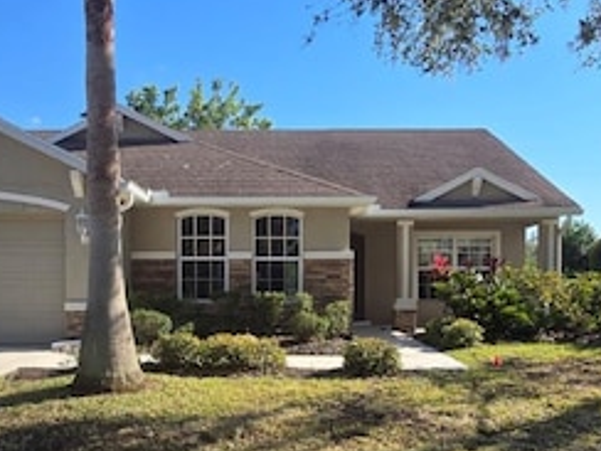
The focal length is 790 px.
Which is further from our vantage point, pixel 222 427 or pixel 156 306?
pixel 156 306

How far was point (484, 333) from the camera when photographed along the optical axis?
14.5m

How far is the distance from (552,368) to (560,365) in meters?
0.33

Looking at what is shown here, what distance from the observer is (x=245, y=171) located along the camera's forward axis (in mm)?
16448

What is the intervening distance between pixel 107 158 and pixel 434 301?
11074mm

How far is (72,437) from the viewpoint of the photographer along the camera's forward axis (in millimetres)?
6437

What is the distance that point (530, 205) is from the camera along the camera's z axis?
17.5 metres

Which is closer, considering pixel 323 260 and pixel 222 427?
pixel 222 427

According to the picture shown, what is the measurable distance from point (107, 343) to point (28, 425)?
165 cm

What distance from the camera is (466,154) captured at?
69.0ft

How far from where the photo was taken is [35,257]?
1378 centimetres

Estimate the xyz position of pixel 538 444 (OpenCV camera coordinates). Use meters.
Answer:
(2.00, 1.85, 6.52)

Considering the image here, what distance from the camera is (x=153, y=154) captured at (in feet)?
57.6

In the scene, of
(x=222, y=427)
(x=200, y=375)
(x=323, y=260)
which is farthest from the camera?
(x=323, y=260)

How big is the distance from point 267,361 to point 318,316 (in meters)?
4.02

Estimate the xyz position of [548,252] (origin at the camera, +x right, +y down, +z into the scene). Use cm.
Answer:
(576, 68, 1855)

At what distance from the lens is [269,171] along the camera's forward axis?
16.3 m

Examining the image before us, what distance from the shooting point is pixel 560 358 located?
12.0 metres

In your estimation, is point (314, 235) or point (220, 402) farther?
point (314, 235)

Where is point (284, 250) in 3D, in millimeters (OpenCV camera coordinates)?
(-333, 522, 15679)

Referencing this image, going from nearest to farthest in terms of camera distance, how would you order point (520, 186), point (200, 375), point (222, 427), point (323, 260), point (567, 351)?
point (222, 427)
point (200, 375)
point (567, 351)
point (323, 260)
point (520, 186)

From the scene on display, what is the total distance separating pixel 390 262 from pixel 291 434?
1233 cm

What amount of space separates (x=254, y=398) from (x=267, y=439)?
5.77 ft
